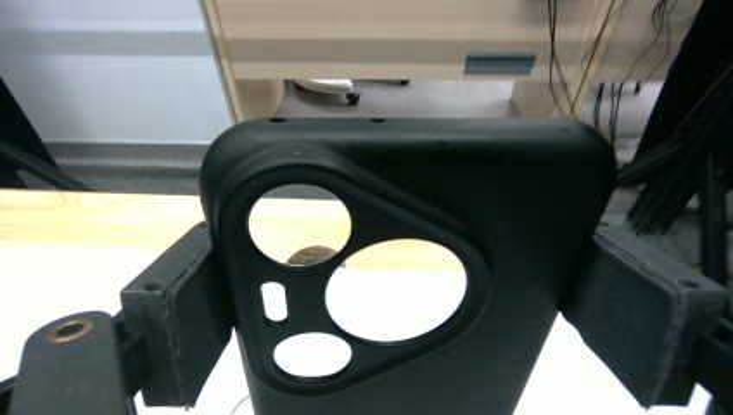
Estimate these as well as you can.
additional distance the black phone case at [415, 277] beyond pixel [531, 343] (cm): 18
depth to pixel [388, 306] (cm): 25
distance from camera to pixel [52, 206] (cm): 36
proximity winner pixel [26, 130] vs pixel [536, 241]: pixel [536, 241]
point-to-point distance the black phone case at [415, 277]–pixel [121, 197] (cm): 30
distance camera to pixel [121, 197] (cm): 37
